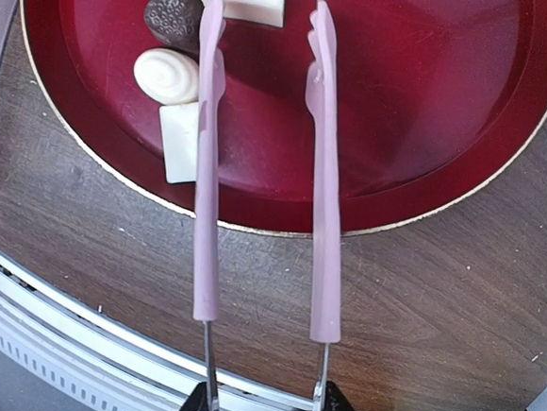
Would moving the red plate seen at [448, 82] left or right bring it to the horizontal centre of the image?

Left

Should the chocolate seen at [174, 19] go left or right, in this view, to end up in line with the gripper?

Right

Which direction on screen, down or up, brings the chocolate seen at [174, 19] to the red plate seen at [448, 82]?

Down

